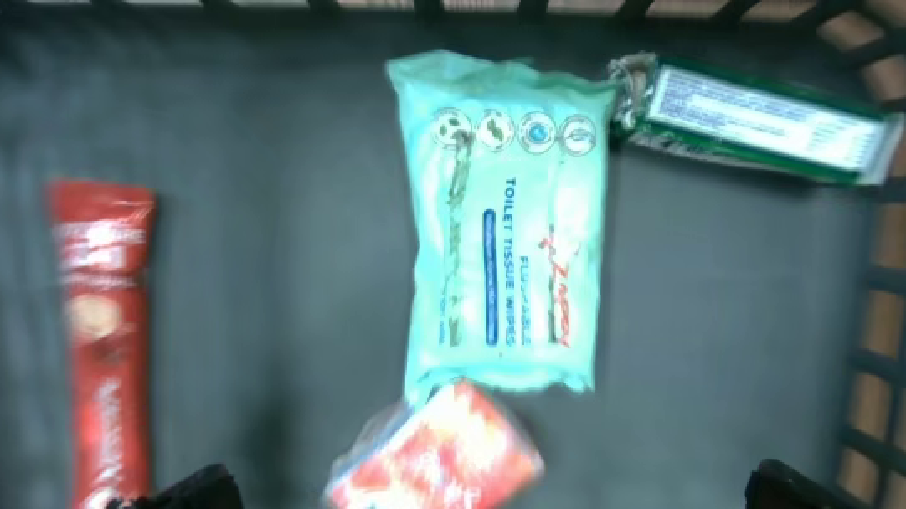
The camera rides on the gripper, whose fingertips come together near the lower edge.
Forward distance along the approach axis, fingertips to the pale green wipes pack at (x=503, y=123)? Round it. 13 cm
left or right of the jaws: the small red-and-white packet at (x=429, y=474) left
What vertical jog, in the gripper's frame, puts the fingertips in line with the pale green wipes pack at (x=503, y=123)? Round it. up 4 cm
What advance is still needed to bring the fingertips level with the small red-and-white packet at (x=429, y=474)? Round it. 9 cm
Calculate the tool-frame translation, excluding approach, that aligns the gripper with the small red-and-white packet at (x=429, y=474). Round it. left 3 cm, then down 8 cm
